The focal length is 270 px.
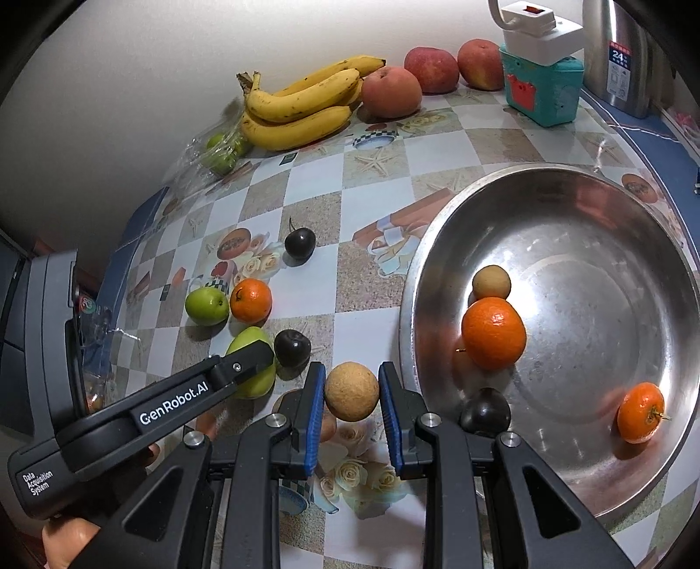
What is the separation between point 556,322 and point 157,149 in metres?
0.739

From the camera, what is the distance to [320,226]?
236mm

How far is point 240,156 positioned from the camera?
0.360 meters

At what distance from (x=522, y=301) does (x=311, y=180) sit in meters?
0.232

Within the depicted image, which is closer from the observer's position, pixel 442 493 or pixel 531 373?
pixel 442 493

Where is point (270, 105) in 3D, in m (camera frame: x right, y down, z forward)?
(-0.102, -0.255, 0.271)

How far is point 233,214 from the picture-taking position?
0.990 ft

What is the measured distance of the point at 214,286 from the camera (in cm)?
26.5

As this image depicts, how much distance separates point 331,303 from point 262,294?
56 mm

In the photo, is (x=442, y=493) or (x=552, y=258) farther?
(x=552, y=258)

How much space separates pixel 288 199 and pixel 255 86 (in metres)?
0.216

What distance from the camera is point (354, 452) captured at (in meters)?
0.153

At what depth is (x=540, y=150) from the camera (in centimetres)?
17.9

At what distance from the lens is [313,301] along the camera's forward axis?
208 millimetres

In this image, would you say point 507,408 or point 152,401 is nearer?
point 152,401

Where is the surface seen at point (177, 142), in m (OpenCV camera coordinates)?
(-0.373, -0.345, 0.422)

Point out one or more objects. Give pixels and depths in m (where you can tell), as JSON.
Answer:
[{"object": "dark fruit", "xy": [485, 412], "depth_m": 0.116}, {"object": "green fruit", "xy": [251, 382]}, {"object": "tablecloth", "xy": [438, 144], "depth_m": 0.223}, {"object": "round tan fruit", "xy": [351, 391], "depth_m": 0.104}, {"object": "steel bowl", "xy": [590, 245]}, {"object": "dark plum", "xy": [292, 348], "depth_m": 0.177}]

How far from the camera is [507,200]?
156 mm
